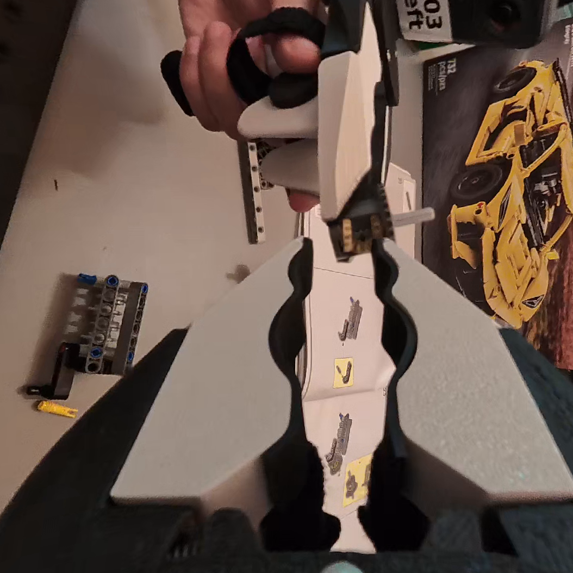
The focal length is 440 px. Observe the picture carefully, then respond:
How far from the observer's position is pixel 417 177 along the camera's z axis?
0.548 m

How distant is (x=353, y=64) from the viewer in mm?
159

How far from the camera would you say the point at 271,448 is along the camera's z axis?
2.77 inches

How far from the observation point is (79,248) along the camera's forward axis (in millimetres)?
278

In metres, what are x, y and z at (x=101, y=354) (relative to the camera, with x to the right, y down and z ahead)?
(-0.098, 0.037, 0.258)

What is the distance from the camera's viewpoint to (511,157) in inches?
18.68

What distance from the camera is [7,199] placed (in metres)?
0.238

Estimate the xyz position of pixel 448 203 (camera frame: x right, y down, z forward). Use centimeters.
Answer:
(20.9, -10.6, 53.1)

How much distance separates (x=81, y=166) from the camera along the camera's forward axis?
27.7cm

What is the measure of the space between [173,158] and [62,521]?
0.282 meters

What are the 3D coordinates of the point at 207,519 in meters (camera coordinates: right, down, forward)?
(-0.010, 0.033, 0.065)

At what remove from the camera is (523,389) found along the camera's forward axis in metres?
0.074

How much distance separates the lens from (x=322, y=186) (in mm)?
152
